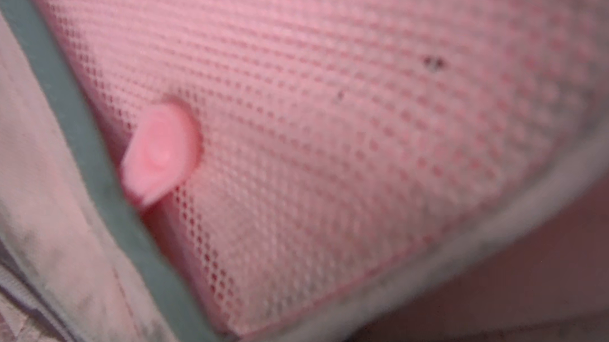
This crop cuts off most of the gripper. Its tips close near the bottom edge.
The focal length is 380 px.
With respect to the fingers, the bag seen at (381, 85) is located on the right.
